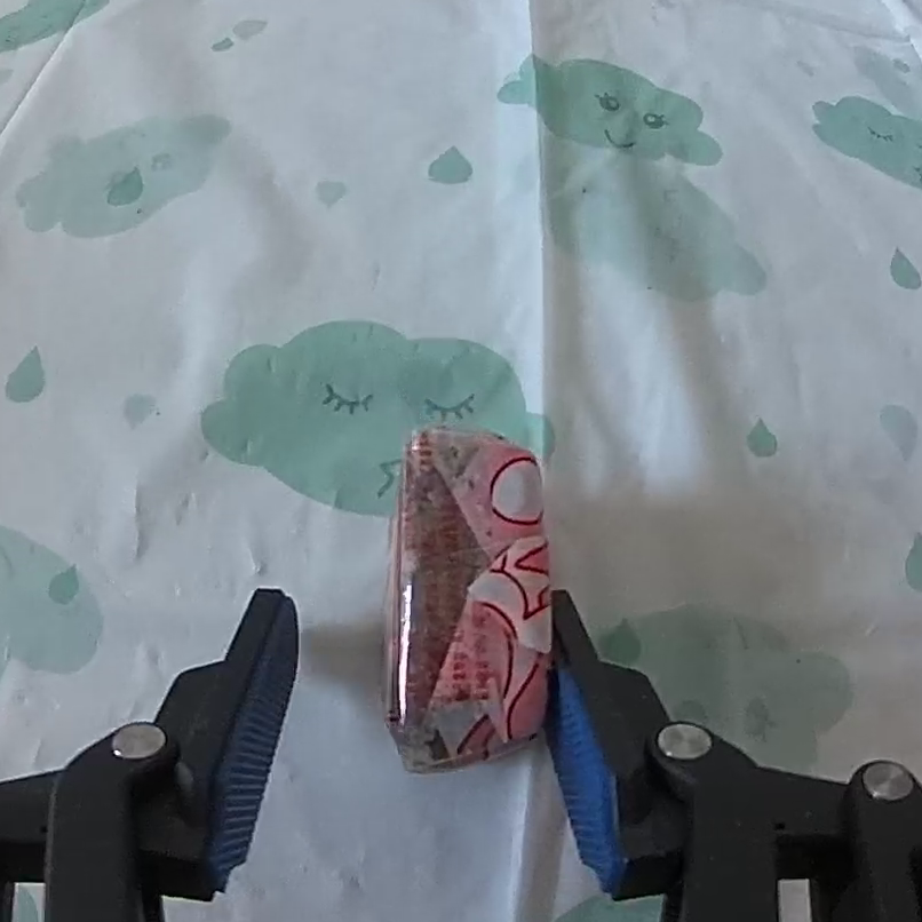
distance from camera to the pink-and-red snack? 4.1 inches
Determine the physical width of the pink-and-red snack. 0.9 inches
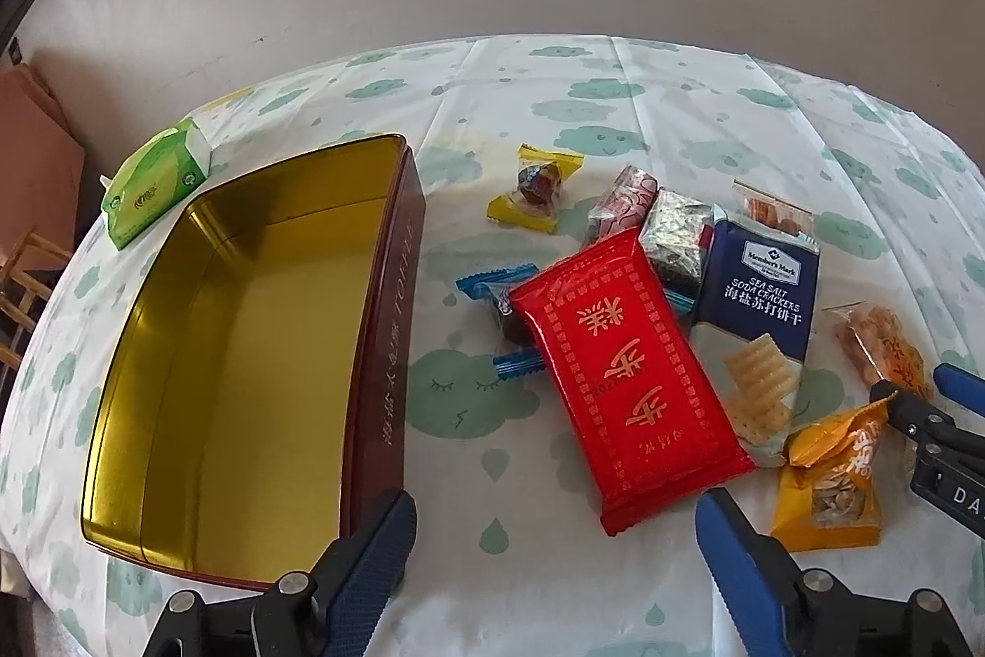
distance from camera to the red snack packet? 6.1 inches
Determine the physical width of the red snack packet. 2.0 inches
